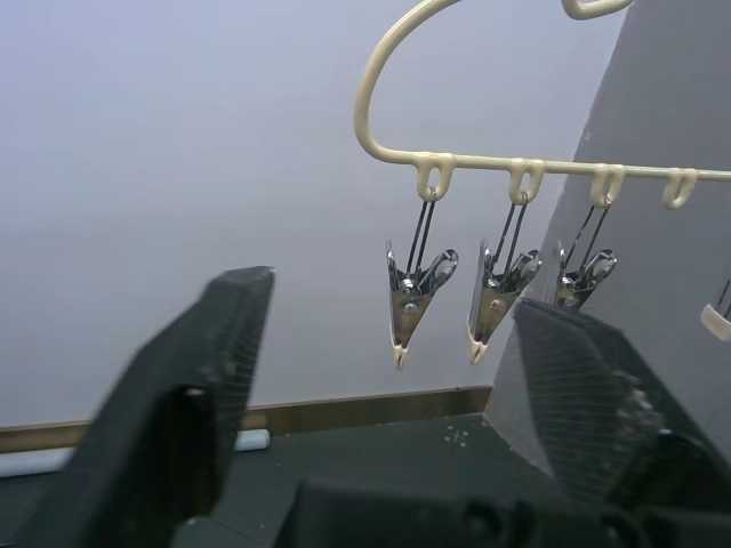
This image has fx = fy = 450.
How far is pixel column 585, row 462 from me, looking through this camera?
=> approximately 7.4 cm
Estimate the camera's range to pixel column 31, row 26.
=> approximately 51.8 cm
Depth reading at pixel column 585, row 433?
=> approximately 7.5 cm
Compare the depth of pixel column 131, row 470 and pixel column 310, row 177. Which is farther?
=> pixel column 310, row 177
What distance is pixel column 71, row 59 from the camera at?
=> approximately 53.6 cm
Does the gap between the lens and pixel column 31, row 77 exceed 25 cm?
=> yes
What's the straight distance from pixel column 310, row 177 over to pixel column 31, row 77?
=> approximately 36.7 cm
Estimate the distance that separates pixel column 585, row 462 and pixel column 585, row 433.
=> approximately 0.5 cm
